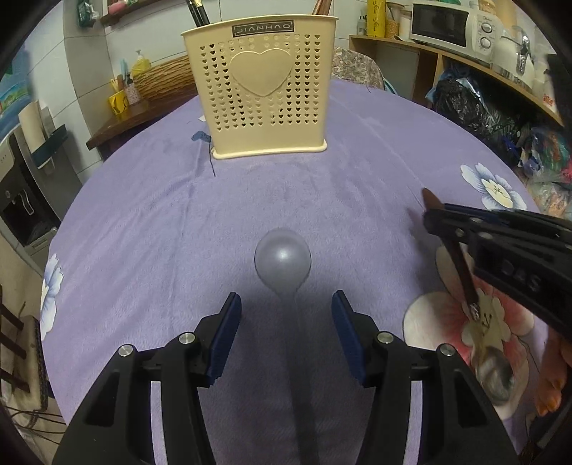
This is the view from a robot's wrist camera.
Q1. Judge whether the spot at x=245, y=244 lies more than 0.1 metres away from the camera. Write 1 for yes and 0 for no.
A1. 1

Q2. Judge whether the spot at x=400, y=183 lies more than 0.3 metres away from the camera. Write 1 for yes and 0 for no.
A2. 0

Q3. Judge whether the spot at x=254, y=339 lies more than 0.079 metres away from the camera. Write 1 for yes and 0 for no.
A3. 1

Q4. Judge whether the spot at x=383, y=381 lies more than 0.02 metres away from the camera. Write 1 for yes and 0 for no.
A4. 1

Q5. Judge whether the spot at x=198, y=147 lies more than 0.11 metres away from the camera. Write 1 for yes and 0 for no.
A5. 1

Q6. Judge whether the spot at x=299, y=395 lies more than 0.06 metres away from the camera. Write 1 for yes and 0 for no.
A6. 1

